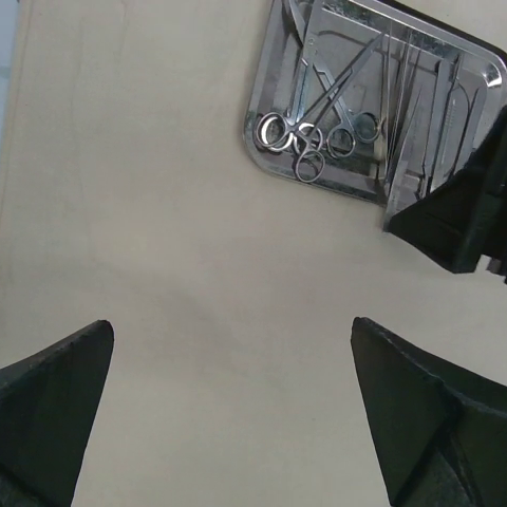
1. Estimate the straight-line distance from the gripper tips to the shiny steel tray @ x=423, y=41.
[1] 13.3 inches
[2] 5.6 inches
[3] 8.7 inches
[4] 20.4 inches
[1]
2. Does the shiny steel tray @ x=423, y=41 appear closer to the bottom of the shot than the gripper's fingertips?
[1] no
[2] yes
[1]
